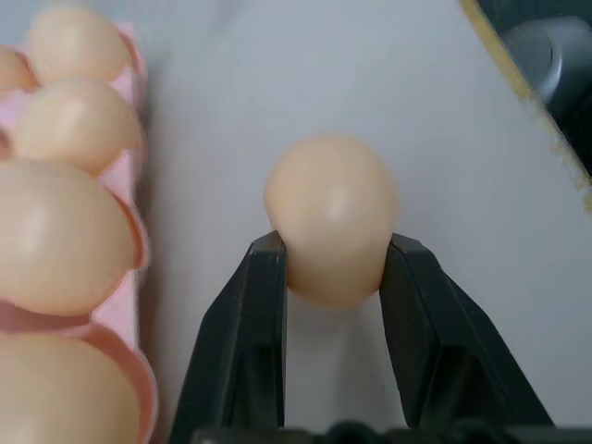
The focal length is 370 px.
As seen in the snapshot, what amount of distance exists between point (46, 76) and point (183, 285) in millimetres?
97

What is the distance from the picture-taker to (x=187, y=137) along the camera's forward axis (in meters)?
0.162

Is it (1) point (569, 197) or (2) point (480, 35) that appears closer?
(1) point (569, 197)

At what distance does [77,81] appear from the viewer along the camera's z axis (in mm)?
119

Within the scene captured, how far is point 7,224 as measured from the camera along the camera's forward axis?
89 mm

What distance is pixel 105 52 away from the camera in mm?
145

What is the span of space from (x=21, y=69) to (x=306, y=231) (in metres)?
0.147

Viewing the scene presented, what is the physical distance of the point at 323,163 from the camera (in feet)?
0.291

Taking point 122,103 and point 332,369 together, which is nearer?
point 332,369

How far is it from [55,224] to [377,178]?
0.082 meters

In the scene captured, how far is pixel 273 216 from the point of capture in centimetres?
9.4

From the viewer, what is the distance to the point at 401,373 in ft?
0.255

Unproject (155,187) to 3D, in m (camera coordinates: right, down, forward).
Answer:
(-0.058, -0.015, 0.152)

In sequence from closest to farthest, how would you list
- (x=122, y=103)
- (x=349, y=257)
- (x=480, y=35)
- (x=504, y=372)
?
1. (x=504, y=372)
2. (x=349, y=257)
3. (x=122, y=103)
4. (x=480, y=35)

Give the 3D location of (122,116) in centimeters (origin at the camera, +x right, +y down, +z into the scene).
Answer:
(-5.9, -3.6, 12.3)

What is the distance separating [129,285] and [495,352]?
0.286 ft

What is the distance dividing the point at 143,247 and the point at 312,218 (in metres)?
0.055

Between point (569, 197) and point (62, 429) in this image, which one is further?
point (569, 197)

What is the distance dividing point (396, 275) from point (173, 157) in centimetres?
11.5

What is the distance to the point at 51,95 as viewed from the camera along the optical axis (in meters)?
0.117

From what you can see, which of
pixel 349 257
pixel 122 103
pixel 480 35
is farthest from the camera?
pixel 480 35

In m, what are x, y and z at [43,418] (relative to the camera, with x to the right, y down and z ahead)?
(-0.050, 0.039, 0.071)

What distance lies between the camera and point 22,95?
0.462 ft
